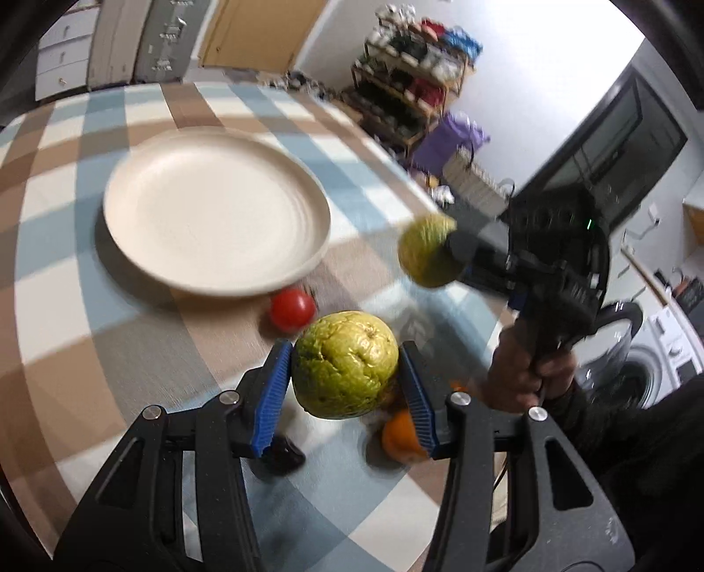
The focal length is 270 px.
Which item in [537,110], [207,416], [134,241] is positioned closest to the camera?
[207,416]

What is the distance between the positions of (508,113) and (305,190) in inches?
64.75

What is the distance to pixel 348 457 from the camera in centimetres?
15.0

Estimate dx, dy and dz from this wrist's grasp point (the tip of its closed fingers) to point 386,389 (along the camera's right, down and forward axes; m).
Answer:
(0.017, 0.013, -0.024)

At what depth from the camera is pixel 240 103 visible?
13.75 inches

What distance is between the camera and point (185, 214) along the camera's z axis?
0.623 feet

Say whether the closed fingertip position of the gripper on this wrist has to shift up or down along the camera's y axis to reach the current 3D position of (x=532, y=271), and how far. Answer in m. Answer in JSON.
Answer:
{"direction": "up", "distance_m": 0.037}

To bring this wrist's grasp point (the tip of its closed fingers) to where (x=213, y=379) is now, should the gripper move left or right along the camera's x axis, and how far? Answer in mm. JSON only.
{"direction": "left", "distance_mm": 79}

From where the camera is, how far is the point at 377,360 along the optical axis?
4.06 inches

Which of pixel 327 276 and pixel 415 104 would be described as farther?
pixel 415 104

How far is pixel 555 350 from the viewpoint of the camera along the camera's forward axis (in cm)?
17.0

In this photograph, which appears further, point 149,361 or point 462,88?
point 462,88

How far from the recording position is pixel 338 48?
1682 mm

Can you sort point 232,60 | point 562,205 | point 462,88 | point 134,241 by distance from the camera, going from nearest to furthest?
point 134,241 → point 562,205 → point 462,88 → point 232,60

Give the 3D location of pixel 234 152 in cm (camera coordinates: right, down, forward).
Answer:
(-11.7, -13.0, 24.9)

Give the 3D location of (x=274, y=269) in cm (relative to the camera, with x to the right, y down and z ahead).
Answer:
(-5.4, -0.5, 20.2)

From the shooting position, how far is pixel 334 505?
12.4cm

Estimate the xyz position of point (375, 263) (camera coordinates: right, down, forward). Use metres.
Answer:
(0.031, -0.012, 0.274)

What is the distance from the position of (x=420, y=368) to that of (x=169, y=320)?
0.490ft

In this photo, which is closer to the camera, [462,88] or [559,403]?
[559,403]

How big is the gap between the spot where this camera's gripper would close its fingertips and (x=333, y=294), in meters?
0.096

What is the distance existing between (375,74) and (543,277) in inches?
68.79

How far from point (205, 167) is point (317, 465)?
0.883 feet

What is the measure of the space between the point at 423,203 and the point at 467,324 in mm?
223

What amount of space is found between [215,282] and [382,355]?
12.6 centimetres

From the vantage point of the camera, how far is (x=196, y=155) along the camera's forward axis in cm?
22.4

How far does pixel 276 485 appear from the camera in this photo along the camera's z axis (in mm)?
119
